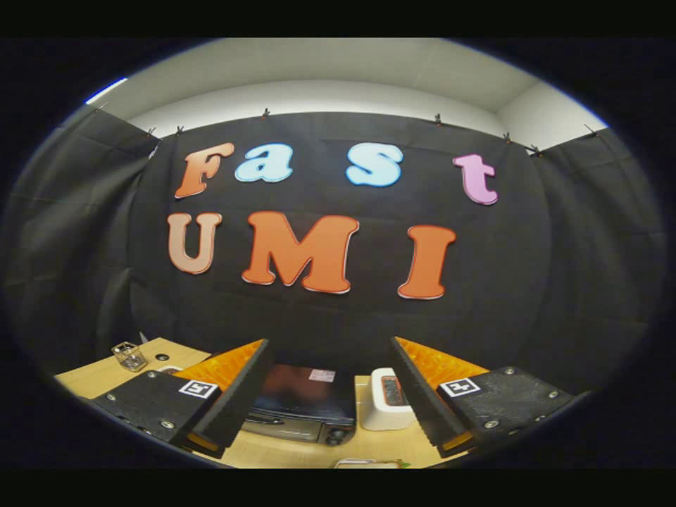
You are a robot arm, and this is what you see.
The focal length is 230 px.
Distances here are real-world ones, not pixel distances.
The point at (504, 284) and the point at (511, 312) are 144 mm apart.
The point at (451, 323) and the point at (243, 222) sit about 836 mm from each other.
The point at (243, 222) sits 763 mm from the camera.
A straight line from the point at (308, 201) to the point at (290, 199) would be 64 mm long.
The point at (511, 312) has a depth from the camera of 683 mm.
